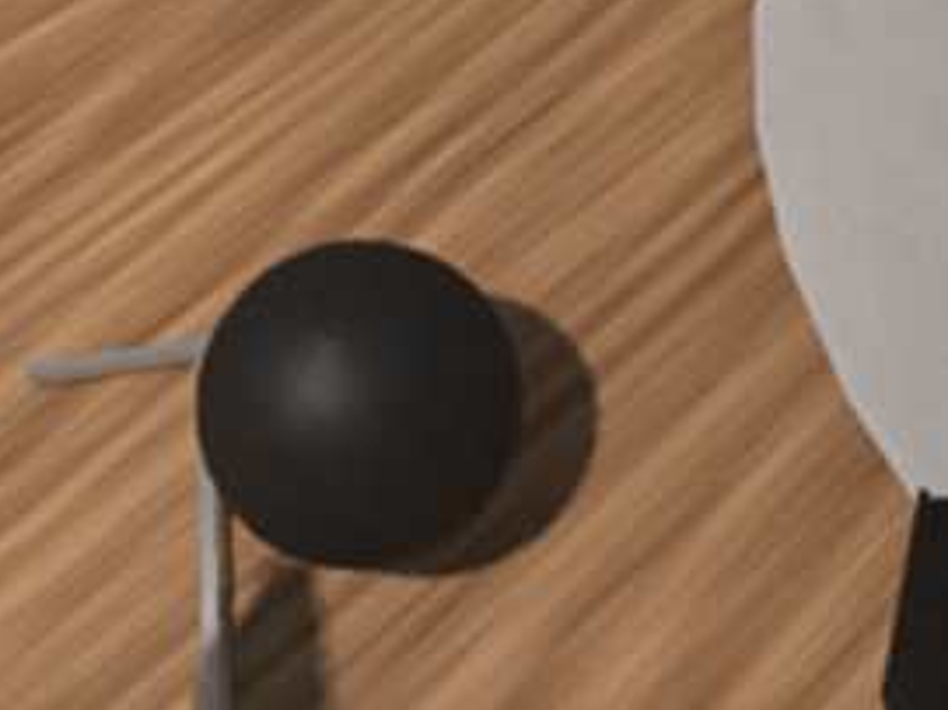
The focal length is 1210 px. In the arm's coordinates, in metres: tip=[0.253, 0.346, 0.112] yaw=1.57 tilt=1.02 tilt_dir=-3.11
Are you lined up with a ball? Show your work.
Ball: pixel (358, 403)
Going straight down, the gripper lands at: (446, 708)
Gap right in the image ≈ -0.007 m
Gap up in the image ≈ 0.024 m
Image right, in the arm's axes = (cos(yaw), sin(yaw)) = (cos(1.57), sin(1.57)) = (0.001, 1.000)
Image up, in the arm's axes = (-sin(yaw), cos(yaw)) = (-1.000, 0.001)
Move = gap right × image right + gap up × image up = -0.007 × (0.001, 1.000) + 0.024 × (-1.000, 0.001) = (-0.024, -0.007) m
Goal = tip + move = (0.253, 0.346) + (-0.024, -0.007) = (0.229, 0.339) m
Distance to move = √((-0.024)² + (-0.007)²) = 0.025 m
Lined up (within 0.02 m)? 0.025 ≥ 0.02, so no
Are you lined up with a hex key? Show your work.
Hex key: pixel (211, 599)
Going straight down, the gripper lands at: (446, 708)
Gap right in the image ≈ -0.030 m
Gap up in the image ≈ 0.012 m
Image right, in the arm's axes = (cos(yaw), sin(yaw)) = (cos(1.57), sin(1.57)) = (0.001, 1.000)
Image up, in the arm's axes = (-sin(yaw), cos(yaw)) = (-1.000, 0.001)
Move = gap right × image right + gap up × image up = -0.030 × (0.001, 1.000) + 0.012 × (-1.000, 0.001) = (-0.012, -0.030) m
Goal = tip + move = (0.253, 0.346) + (-0.012, -0.030) = (0.241, 0.316) m
Distance to move = √((-0.012)² + (-0.030)²) = 0.032 m
Lined up (within 0.02 m)? 0.032 ≥ 0.02, so no
